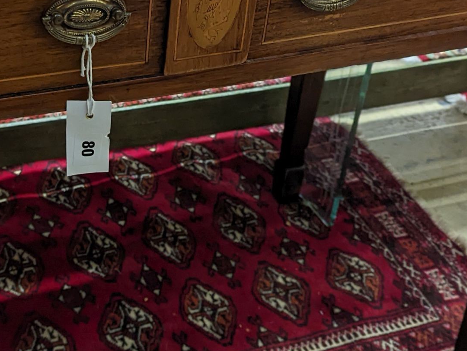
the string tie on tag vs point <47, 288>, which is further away Point <47, 288>
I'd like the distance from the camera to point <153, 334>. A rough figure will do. 1.6 m
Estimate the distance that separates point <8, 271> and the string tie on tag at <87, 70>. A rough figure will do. 0.8 m
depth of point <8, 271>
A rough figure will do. 1.7 m
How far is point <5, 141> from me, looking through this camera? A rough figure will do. 1.8 m
